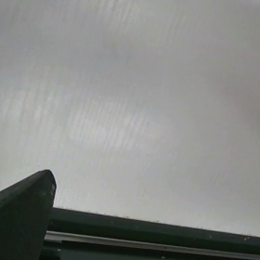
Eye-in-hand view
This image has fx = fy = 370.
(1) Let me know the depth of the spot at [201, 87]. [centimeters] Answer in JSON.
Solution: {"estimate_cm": 28.4}
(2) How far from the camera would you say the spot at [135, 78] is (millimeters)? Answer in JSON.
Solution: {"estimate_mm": 268}
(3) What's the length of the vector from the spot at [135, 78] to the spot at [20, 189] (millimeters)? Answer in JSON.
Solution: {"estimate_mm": 161}
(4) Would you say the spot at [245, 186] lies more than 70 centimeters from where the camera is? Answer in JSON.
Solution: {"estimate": false}
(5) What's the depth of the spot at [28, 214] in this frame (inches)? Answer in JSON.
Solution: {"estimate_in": 4.9}
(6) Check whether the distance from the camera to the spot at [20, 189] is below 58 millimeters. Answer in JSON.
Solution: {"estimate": false}
